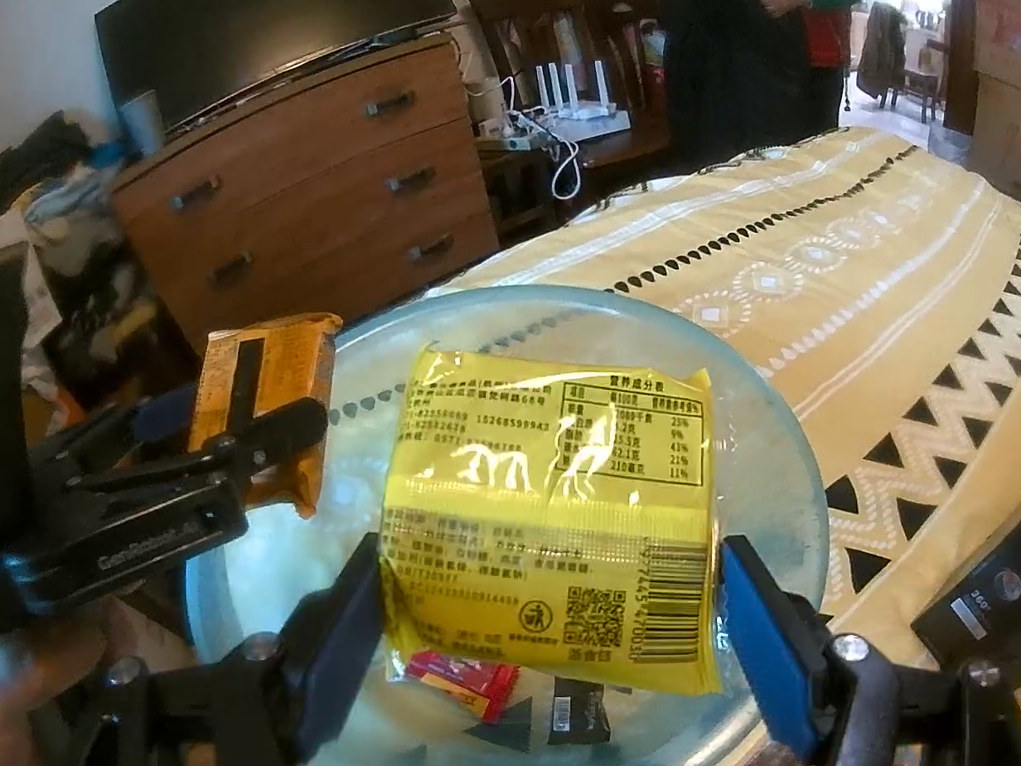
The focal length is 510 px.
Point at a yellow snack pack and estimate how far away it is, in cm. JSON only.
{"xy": [548, 533], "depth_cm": 10.4}
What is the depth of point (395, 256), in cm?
113.5
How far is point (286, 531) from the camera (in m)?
0.344
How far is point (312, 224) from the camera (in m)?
0.968
